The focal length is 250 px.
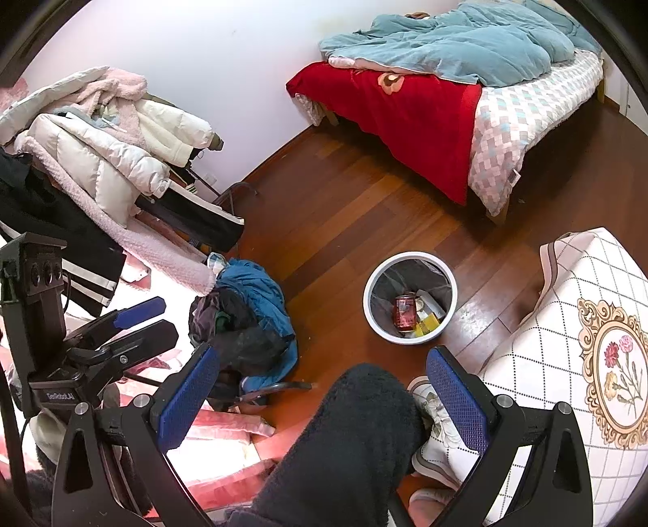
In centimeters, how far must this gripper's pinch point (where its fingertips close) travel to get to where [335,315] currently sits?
86.0

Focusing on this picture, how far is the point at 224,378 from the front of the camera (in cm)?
81.0

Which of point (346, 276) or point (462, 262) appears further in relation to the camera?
point (346, 276)

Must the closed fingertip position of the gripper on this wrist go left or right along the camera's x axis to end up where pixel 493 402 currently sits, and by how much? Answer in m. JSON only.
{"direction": "right", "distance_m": 0.056}

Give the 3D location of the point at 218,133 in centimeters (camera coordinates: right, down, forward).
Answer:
(-69.7, -95.6, 139.7)

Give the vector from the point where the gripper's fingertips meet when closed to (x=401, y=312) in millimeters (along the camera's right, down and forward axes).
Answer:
(238, 75, 598)

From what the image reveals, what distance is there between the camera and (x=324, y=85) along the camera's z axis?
1104 millimetres

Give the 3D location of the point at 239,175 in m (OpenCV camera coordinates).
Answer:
(-0.621, -0.749, 1.712)

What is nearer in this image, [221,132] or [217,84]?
[217,84]

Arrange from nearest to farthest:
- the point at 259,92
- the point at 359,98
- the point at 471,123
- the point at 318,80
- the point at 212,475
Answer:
the point at 471,123, the point at 212,475, the point at 359,98, the point at 318,80, the point at 259,92

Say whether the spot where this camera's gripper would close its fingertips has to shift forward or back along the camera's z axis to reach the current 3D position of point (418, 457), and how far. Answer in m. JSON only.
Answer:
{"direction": "forward", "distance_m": 0.202}

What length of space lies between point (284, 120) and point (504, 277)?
1669mm

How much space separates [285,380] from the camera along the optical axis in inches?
37.42

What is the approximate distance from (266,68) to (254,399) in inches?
72.66

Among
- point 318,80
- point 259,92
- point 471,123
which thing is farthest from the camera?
point 259,92

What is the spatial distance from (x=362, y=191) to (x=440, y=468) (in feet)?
3.846

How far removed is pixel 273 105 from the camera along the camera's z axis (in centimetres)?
142.3

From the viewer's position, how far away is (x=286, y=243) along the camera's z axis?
128.2cm

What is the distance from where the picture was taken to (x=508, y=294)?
0.689m

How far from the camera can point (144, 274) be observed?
91.5 cm

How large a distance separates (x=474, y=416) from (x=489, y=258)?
0.916 meters

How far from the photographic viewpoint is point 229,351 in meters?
0.759

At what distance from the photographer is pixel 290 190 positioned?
57.76 inches

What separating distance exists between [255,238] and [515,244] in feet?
4.333

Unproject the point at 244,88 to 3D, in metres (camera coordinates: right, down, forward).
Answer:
(-0.504, -1.210, 1.239)

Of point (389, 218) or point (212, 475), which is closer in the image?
point (212, 475)

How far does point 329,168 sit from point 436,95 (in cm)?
88.1
